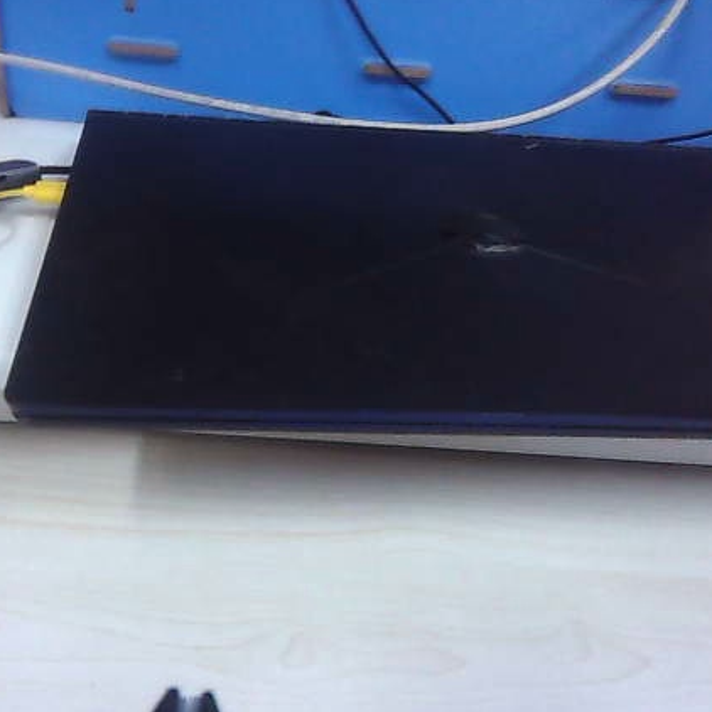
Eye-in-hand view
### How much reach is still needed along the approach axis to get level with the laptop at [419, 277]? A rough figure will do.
Estimated 22 cm.

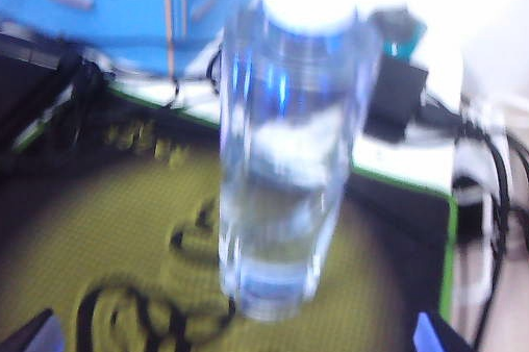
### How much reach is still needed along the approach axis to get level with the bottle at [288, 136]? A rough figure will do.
Estimated 8 cm.

